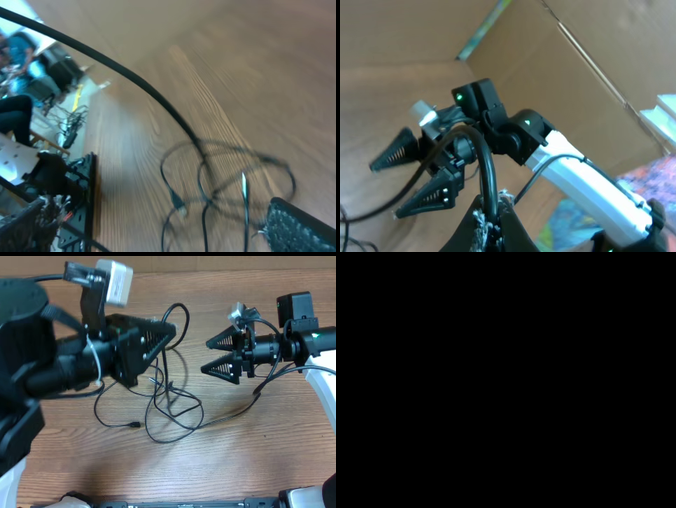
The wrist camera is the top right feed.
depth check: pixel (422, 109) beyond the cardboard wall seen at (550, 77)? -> No
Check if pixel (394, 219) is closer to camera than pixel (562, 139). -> No
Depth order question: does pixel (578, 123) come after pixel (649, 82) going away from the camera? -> Yes
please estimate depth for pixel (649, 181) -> ~87.6 cm
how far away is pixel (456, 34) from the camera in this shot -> ~91.2 cm
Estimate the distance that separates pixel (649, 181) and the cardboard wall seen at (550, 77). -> ~54.2 cm
